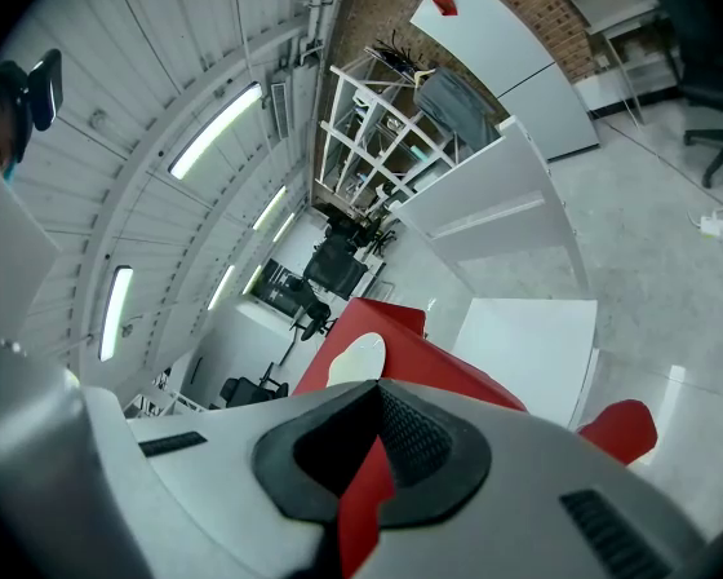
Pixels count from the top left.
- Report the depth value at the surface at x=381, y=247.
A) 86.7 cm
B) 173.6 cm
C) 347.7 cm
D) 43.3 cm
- C) 347.7 cm
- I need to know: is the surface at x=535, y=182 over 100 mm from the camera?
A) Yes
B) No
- A) Yes
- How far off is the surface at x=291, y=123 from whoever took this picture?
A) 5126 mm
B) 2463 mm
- B) 2463 mm
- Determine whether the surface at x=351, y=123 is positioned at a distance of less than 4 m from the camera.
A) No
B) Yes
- B) Yes
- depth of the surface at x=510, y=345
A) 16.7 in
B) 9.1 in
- A) 16.7 in
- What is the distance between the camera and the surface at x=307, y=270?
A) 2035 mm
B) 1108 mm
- A) 2035 mm
